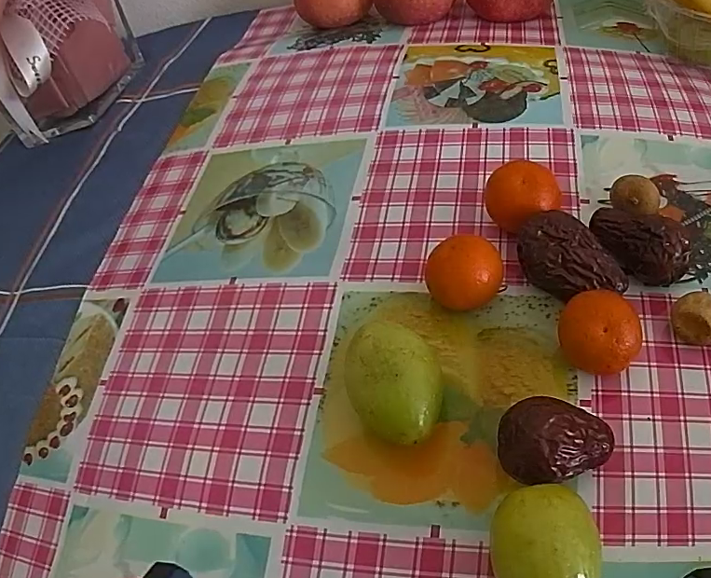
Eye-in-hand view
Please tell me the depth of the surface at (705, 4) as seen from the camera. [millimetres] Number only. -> 316
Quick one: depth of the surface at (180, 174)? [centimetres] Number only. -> 39.3
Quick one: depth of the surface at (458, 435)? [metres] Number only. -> 0.229
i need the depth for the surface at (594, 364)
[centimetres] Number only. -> 21.8
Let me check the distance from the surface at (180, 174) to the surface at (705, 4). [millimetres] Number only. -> 390
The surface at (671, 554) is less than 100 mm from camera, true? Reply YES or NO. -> NO
